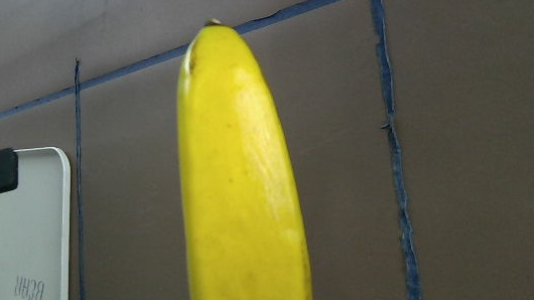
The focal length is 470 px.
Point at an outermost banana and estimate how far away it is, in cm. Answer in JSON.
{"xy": [250, 288], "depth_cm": 11.6}
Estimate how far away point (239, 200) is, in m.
0.122
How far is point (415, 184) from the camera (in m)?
0.327
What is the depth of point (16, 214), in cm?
69.1
